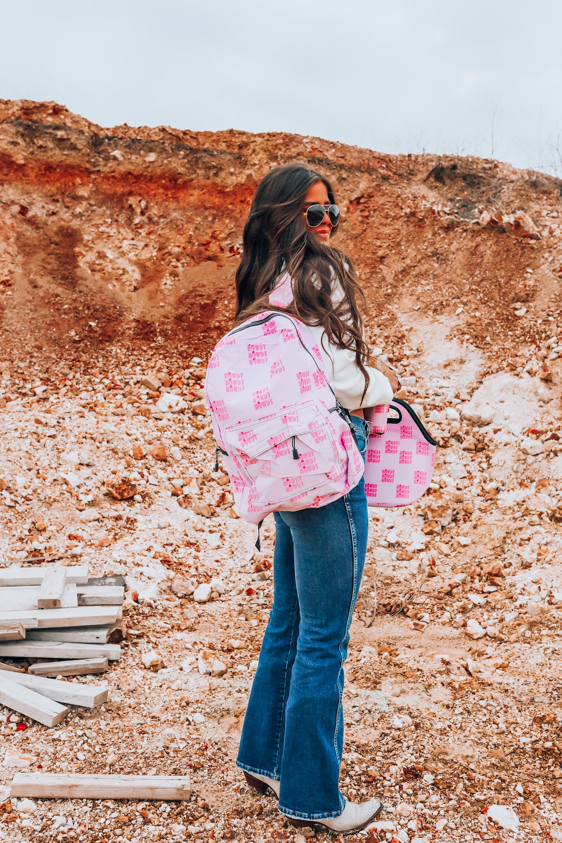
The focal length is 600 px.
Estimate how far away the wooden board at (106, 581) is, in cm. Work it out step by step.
Opposite edges: (87, 580), (125, 580)
Physical span ≈ 22.3 cm
Apparent span = 125 - 87 = 38 px
Distance = focal length × physical span / apparent span = 600 × 22.3 / 38 = 352.1 cm
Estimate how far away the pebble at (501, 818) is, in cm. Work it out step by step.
Opposite edges: (489, 806), (518, 825)
Physical span ≈ 11.8 cm
Apparent span = √((518 - 489)² + (825 - 806)²) = 35 px
Distance = focal length × physical span / apparent span = 600 × 11.8 / 35 = 202.3 cm
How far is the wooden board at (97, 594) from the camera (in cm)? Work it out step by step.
Opposite edges: (77, 596), (124, 594)
Physical span ≈ 26.4 cm
Apparent span = √((124 - 77)² + (596 - 594)²) = 47 px
Distance = focal length × physical span / apparent span = 600 × 26.4 / 47 = 337.0 cm
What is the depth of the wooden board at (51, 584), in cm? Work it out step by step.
Opposite edges: (56, 566), (48, 608)
Physical span ≈ 23.1 cm
Apparent span = √((56 - 48)² + (608 - 566)²) = 43 px
Distance = focal length × physical span / apparent span = 600 × 23.1 / 43 = 322.3 cm
